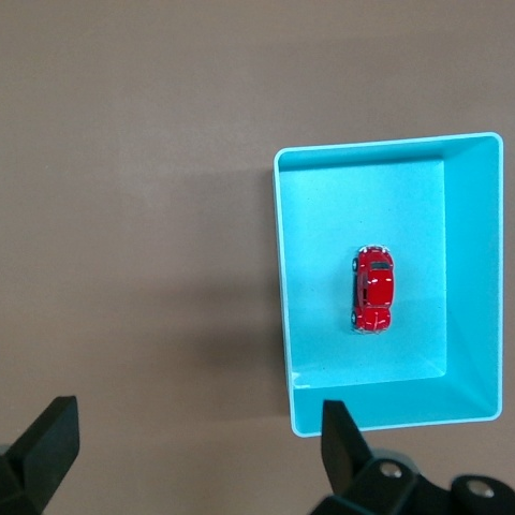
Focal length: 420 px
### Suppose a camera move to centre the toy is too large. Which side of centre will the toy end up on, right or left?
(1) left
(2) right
1

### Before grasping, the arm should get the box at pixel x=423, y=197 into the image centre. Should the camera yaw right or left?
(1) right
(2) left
1

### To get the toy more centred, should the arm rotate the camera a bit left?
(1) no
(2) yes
1

